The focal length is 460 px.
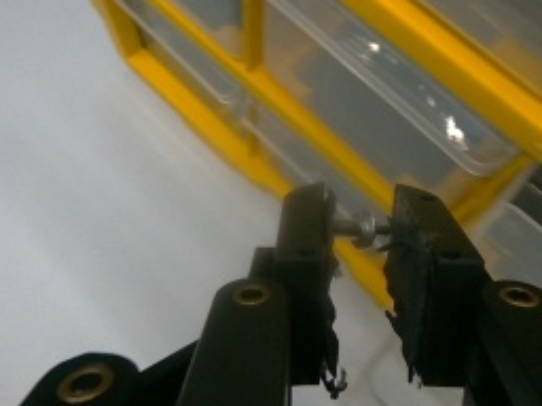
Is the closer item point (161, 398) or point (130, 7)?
point (161, 398)

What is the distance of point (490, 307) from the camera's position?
6.7cm

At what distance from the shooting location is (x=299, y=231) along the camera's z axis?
0.287 feet

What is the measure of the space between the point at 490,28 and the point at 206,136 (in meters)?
0.238

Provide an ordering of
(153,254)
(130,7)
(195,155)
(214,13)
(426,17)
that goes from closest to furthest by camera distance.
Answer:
(426,17)
(214,13)
(130,7)
(153,254)
(195,155)

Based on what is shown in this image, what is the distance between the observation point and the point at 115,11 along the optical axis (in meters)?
0.308

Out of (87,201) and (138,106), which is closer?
(87,201)

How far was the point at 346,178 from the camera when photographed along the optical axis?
0.226 metres

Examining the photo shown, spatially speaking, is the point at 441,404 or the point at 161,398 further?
the point at 441,404

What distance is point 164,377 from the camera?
0.224 feet

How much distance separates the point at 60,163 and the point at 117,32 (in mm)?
102

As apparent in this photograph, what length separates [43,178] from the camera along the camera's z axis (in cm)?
34.1

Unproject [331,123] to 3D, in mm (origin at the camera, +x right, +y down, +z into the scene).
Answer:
(29, -38, 216)

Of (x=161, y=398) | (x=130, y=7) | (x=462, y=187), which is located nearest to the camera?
(x=161, y=398)

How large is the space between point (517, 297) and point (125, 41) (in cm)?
32.7

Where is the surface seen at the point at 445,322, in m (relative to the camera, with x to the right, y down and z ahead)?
(0.030, 0.021, 0.076)

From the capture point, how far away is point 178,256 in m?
0.323

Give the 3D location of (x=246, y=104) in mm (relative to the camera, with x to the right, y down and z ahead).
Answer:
(-13, -54, 253)

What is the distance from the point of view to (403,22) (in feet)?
0.428

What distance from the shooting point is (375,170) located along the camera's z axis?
0.213 metres

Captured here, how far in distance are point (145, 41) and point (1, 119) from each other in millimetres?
123

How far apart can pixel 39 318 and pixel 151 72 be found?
0.185 metres

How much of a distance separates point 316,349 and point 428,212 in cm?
3.5
